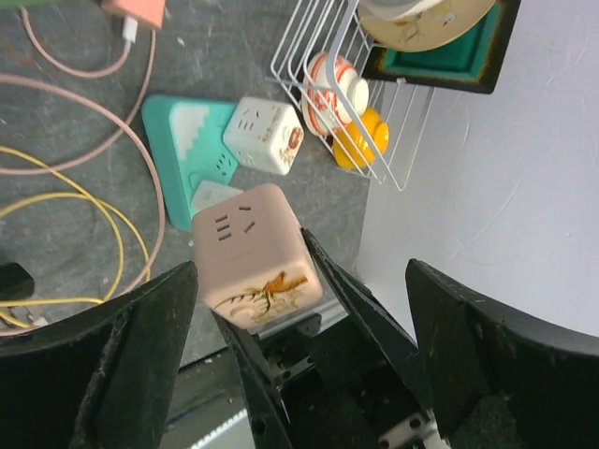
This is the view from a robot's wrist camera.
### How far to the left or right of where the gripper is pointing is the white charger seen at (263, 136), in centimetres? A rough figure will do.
That's 4 centimetres to the left.

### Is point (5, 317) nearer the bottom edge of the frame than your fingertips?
Yes.

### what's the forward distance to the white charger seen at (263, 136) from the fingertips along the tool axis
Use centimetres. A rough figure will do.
20 centimetres.

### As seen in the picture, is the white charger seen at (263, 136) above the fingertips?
Yes.

